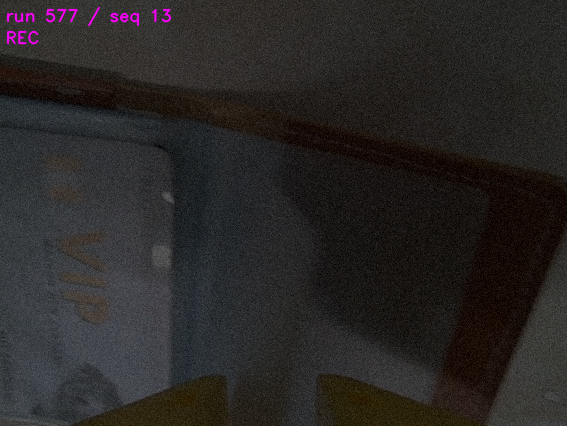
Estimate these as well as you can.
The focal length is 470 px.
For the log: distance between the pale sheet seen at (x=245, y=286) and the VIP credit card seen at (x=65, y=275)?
1.9 inches
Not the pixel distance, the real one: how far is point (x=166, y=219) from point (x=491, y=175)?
3.0 inches
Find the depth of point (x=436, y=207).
4.5 inches
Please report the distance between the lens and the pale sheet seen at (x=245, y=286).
4.5 inches
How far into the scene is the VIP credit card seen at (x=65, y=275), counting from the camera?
4.7 inches
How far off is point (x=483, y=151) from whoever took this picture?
4.4 inches
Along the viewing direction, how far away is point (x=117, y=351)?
4.9 inches
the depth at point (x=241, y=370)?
4.6 inches
